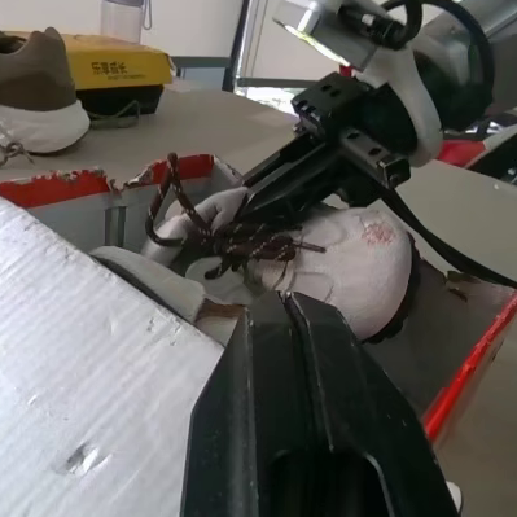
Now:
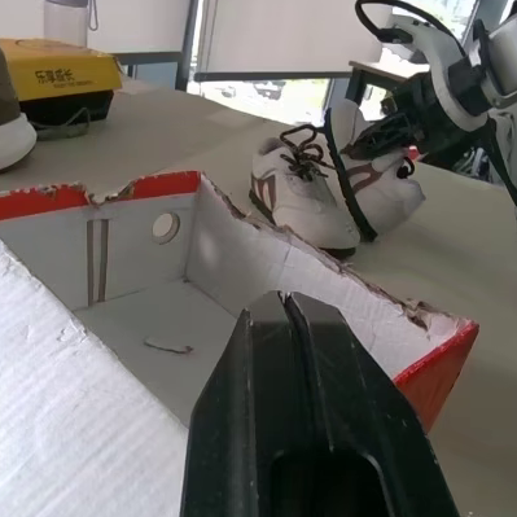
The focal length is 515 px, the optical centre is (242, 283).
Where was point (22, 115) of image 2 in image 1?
[77, 102]
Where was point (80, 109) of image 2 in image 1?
[131, 102]
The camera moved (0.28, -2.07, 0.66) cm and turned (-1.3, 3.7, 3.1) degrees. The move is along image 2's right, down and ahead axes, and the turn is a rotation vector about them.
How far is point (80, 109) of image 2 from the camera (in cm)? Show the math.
Same point in image 1: (131, 102)
Lens distortion: small
Without the rotation = (131, 102) rotated by (1.3, -3.7, -3.1) degrees = (84, 93)
Shift in y = 93 - 109 = -16 px
Pixels from centre = 93 - 283 = -190 px
Depth = (focal length · move down - pixels from centre · move ahead) / shift = (515 · (-2.07) - (-190) · 0.66) / (-16) = (-1066.05 - (-125.4)) / (-16) = -940.65 / (-16) = 58.8 cm
